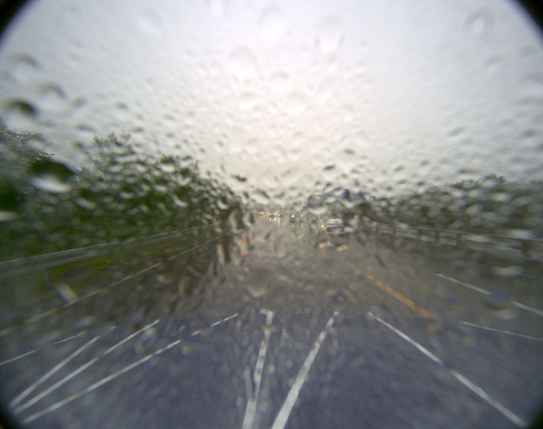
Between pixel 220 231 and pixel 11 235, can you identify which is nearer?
pixel 11 235

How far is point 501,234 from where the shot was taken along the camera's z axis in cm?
1081

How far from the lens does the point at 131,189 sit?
11.3 m

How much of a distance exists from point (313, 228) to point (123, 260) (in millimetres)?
10429

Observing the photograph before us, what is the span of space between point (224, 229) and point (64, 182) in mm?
12027

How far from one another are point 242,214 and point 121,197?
47.1 meters

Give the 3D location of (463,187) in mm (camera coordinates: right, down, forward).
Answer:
(39667, -6118, 39559)

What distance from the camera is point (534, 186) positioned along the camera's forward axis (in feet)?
94.6

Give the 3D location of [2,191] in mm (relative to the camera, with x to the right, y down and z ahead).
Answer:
(-8732, -798, 6164)

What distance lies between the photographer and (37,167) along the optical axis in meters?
7.98

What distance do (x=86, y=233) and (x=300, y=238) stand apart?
10.6 metres

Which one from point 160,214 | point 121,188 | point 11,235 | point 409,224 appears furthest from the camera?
point 409,224

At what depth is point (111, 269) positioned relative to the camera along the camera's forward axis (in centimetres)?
593

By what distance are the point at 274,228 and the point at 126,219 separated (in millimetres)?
12381

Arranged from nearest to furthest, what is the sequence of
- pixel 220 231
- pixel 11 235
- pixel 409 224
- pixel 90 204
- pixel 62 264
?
pixel 62 264, pixel 11 235, pixel 90 204, pixel 220 231, pixel 409 224

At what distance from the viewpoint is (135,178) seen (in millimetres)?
12513

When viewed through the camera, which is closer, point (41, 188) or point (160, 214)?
point (41, 188)

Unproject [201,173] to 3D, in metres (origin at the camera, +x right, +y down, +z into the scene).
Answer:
(-7.93, -4.81, 21.24)

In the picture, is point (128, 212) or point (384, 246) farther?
point (128, 212)

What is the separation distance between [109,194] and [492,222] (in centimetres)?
2233

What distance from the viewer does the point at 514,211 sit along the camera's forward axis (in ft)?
98.3

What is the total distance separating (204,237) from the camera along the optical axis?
41.5 feet

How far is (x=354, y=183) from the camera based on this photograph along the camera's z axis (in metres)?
67.4
